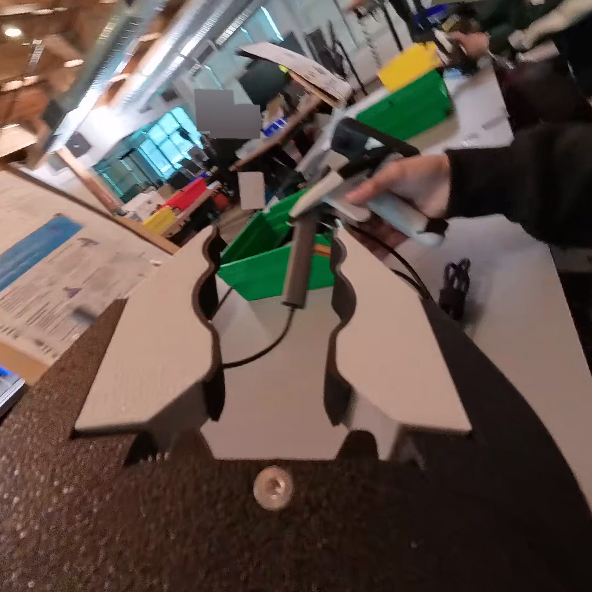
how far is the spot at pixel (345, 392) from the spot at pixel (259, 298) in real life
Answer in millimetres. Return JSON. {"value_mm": 581}
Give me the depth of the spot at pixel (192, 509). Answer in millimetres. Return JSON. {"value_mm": 50}
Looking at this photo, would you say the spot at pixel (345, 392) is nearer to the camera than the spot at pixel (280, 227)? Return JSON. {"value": true}
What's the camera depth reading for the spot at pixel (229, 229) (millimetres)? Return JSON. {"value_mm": 4473}
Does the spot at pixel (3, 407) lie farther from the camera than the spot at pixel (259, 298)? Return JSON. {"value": true}
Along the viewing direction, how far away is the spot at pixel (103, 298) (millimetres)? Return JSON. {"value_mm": 545}
